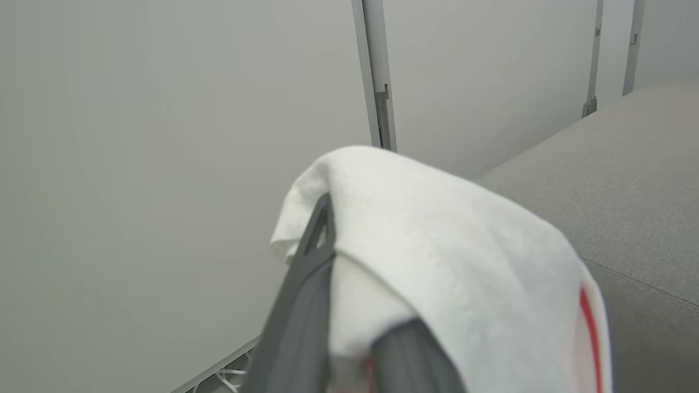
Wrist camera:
[request] Which is nearer to us in this shot, the spot at pixel column 283, row 162 or the white cloth at column 454, row 245?
(A) the spot at pixel column 283, row 162
(B) the white cloth at column 454, row 245
[reply] B
[request] Which has the lower depth value, the spot at pixel column 47, row 123 or the spot at pixel column 248, row 231?
(A) the spot at pixel column 47, row 123
(B) the spot at pixel column 248, row 231
[reply] A
[request] Find which of the spot at pixel column 39, row 151 and the spot at pixel column 685, row 303 lies farther from the camera.
(A) the spot at pixel column 39, row 151
(B) the spot at pixel column 685, row 303
[reply] A
[request] How far does the camera sit from the spot at pixel column 230, row 288?
(A) 113.0 cm
(B) 191.4 cm
(C) 66.7 cm
[reply] C
